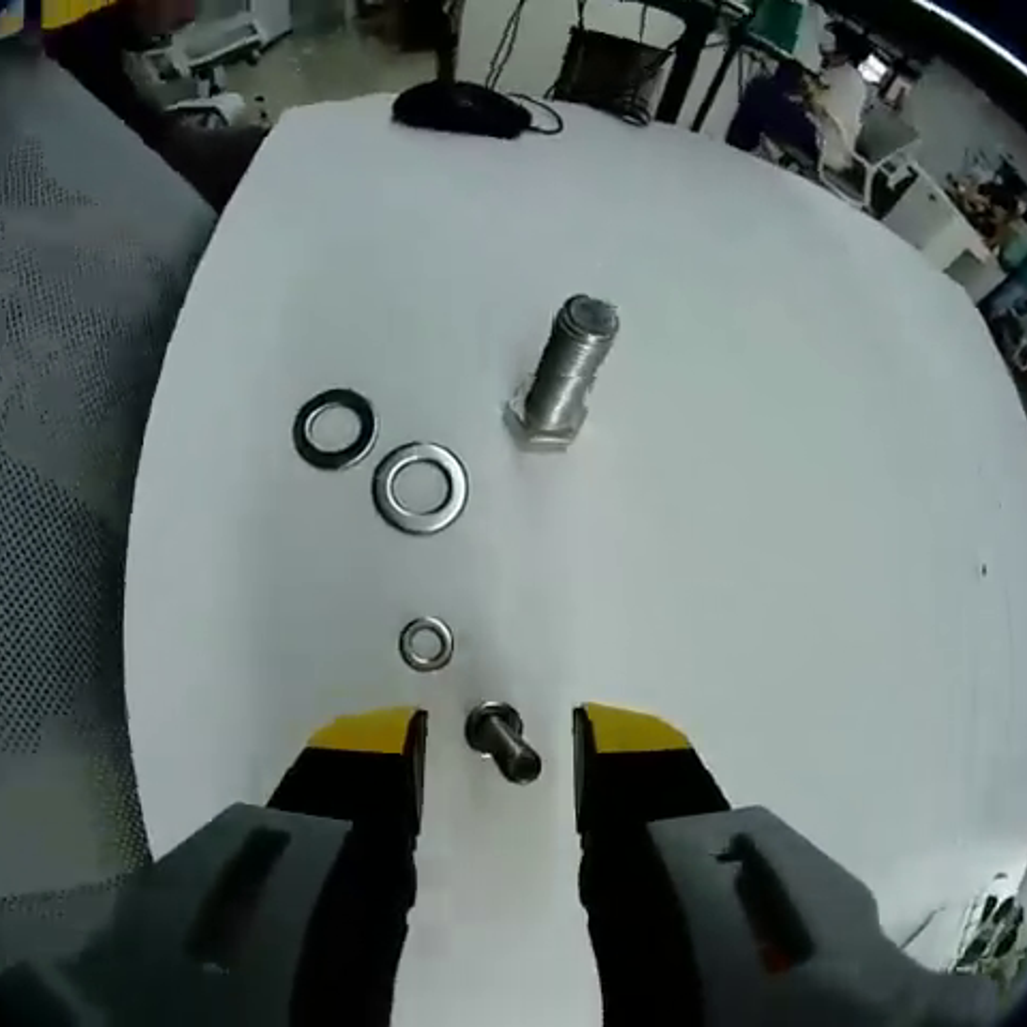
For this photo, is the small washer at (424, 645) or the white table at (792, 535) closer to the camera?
The closer one is the small washer.

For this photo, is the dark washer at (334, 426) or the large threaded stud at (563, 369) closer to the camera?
The closer one is the large threaded stud.

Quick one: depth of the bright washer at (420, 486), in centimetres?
About 17.6 cm from the camera.

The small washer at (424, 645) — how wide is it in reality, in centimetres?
Something like 2.0 cm.

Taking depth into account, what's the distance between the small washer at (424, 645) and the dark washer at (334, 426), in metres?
Roughly 0.096 m.

